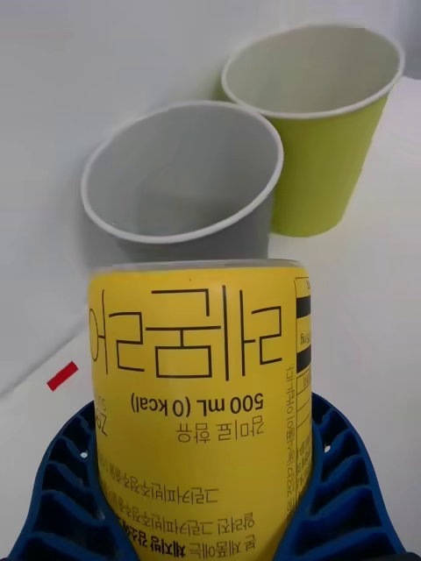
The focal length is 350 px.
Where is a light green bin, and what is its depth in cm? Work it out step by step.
Pixel: (324, 183)
Endpoints: (223, 90), (367, 150)
Span in the image = √((367 - 223)² + (150 - 90)²) = 156 px
Actual span ≈ 18.5 cm
Depth = focal length · actual span / span in the image = 350 · 18.5 / 156 = 41.5 cm
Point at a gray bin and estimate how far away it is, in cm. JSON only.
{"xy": [188, 216], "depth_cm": 52.9}
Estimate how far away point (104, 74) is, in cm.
35.1
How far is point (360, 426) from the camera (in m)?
0.389
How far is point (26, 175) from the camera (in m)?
0.346
